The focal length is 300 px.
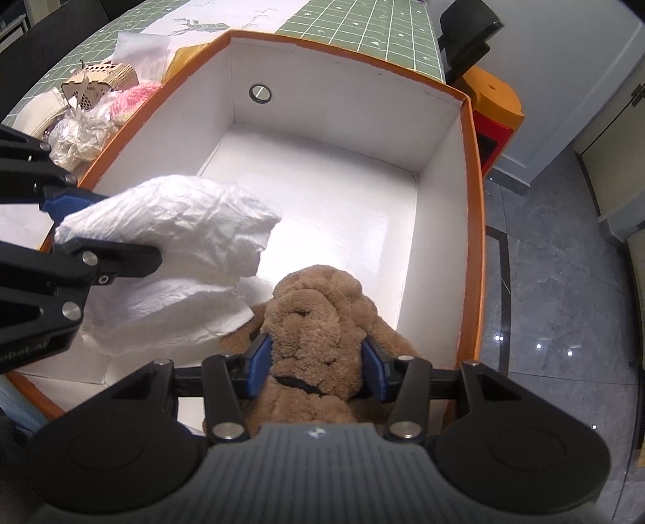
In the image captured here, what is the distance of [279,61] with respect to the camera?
215 mm

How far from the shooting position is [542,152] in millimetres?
1108

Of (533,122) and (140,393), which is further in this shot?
(533,122)

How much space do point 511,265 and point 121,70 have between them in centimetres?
149.8

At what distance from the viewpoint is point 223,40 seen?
18.9cm

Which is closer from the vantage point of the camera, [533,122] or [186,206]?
[186,206]

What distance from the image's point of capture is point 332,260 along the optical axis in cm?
25.2

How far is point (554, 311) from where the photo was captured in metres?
1.154

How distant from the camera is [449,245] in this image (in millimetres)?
180

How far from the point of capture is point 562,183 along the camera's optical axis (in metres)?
1.535

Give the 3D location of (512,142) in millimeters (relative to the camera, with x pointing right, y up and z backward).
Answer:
(934, 628, -1134)

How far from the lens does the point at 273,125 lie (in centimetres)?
29.1

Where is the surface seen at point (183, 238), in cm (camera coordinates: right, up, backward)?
(-6.5, 1.6, -13.4)

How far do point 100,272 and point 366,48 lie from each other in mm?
519

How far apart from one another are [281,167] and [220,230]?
15.8 centimetres

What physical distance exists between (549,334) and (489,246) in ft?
1.755

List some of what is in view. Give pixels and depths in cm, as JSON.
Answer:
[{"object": "orange-rimmed box", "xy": [469, 169], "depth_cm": 17.3}, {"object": "brown plush", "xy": [318, 315], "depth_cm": 14.1}]
